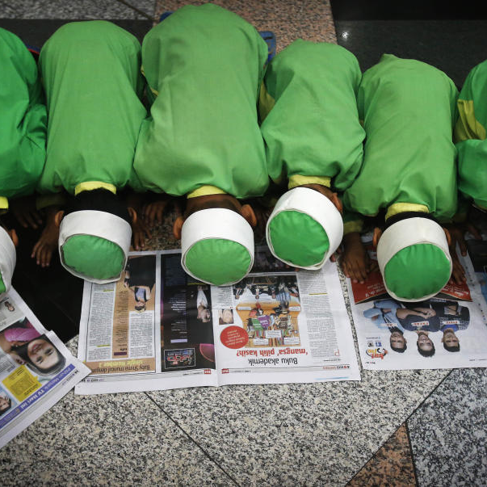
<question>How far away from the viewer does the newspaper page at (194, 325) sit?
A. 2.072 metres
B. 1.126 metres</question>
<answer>B.</answer>
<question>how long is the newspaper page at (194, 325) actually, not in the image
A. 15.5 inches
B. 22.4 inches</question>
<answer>B.</answer>
